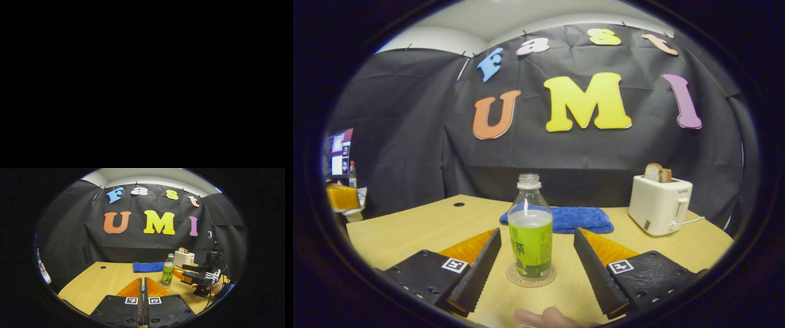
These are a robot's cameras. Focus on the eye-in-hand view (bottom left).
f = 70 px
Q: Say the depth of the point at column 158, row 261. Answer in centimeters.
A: 73.4
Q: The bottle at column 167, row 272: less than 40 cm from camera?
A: Yes.
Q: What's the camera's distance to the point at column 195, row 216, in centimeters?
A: 67.5
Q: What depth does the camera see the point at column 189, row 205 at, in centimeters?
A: 66.0
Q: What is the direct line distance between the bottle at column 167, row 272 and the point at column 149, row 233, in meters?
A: 0.508
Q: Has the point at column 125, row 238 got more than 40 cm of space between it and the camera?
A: Yes.
